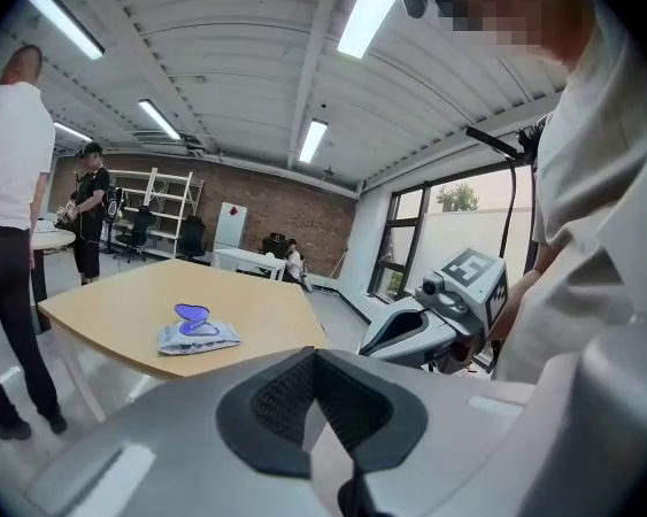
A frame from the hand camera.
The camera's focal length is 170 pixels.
[request] What's the distance from my viewpoint to point (375, 155)?
[a] 2.88 m [b] 1.90 m
[reply] a
[request] What's the distance from my viewpoint to point (356, 201)?
[a] 1.92 m [b] 2.97 m [c] 4.60 m
[reply] c
[request] What's the distance from my viewpoint to point (371, 157)?
[a] 2.99 m [b] 6.01 m [c] 12.08 m [d] 24.27 m
[reply] a
[request] What's the distance from my viewpoint to point (207, 246)?
[a] 15.67 m [b] 7.70 m [c] 1.86 m [d] 3.79 m
[reply] d
[request] What's the distance from my viewpoint to point (328, 232)?
[a] 4.52 m [b] 9.20 m [c] 18.75 m
[reply] a
[request] What's the distance from my viewpoint to point (377, 285)?
[a] 7.95 m [b] 1.74 m [c] 3.72 m
[reply] c
[request] Between point (356, 201) and point (375, 155), what's the distance?
[a] 2.49 m [b] 1.75 m [c] 0.86 m [d] 1.23 m
[reply] b
[request] Along the viewing direction, how far away is point (191, 186)?
[a] 3.46 m [b] 6.68 m [c] 1.79 m [d] 0.93 m
[reply] a
